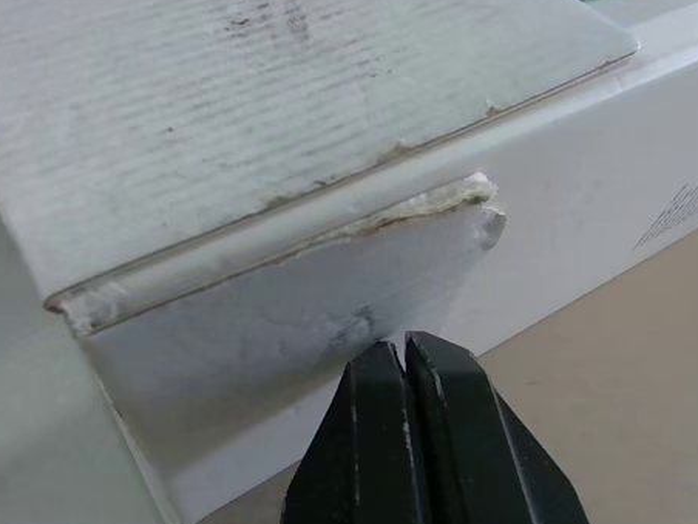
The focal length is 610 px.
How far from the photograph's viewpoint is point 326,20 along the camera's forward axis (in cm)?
8.8

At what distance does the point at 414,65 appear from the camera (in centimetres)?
8.3

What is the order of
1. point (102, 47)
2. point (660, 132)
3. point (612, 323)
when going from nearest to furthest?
point (102, 47)
point (660, 132)
point (612, 323)

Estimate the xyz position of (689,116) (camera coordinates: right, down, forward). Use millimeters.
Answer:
(59, -25, 106)

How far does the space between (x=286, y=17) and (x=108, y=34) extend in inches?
0.95

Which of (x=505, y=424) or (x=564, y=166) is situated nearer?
(x=505, y=424)

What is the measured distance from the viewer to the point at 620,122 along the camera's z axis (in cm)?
9.1

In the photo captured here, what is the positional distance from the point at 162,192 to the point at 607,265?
119mm

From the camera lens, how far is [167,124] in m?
0.07

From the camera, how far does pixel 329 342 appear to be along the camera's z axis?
0.287 feet

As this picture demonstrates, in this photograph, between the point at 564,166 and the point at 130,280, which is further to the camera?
the point at 564,166

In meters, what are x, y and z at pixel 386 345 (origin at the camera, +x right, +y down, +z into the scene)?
(0.006, 0.013, 0.096)

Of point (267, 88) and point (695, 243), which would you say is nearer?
point (267, 88)

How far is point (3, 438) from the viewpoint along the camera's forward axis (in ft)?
0.41

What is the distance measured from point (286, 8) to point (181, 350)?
2.02 inches

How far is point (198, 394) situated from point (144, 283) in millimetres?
23

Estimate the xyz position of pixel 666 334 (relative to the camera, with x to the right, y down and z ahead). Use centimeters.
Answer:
(8.3, 1.9, 15.7)

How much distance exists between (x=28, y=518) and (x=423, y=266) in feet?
0.31

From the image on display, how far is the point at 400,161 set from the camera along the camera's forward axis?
7.3 centimetres

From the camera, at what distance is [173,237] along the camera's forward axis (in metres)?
0.06

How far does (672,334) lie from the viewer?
6.17 inches

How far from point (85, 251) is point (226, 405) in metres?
0.03

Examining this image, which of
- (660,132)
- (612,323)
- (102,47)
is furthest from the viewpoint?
(612,323)
